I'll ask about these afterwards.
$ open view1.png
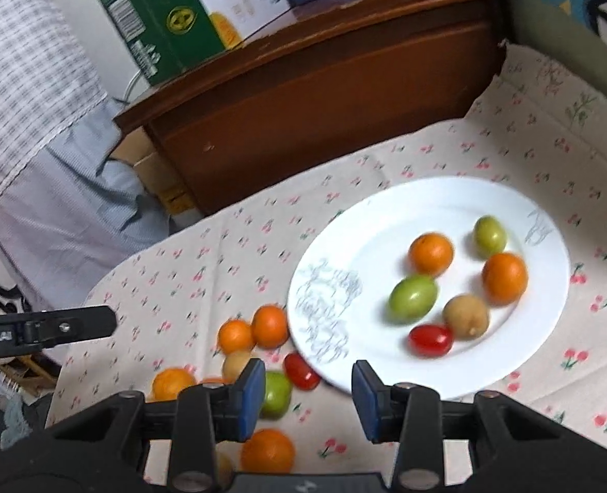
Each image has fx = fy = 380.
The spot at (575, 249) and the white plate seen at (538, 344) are 9.6 cm apart.
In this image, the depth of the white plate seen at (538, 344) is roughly 17.9 cm.
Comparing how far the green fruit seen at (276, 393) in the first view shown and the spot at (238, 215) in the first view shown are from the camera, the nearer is the green fruit seen at (276, 393) in the first view shown.
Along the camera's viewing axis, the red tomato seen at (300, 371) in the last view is 23.5 cm out.
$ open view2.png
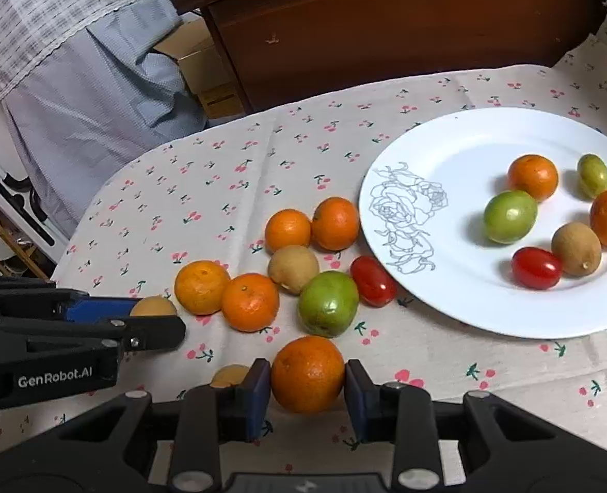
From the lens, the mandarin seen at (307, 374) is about 13.0 cm away.
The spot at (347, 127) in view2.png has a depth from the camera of 32.7 cm.
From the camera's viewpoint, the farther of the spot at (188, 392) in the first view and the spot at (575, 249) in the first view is the spot at (575, 249) in the first view.
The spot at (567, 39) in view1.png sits 22.6 cm from the camera.
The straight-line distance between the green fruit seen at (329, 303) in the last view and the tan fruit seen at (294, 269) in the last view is 3.4 cm.
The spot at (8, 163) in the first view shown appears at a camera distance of 51.2 cm.
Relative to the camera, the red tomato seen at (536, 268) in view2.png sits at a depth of 15.9 cm.
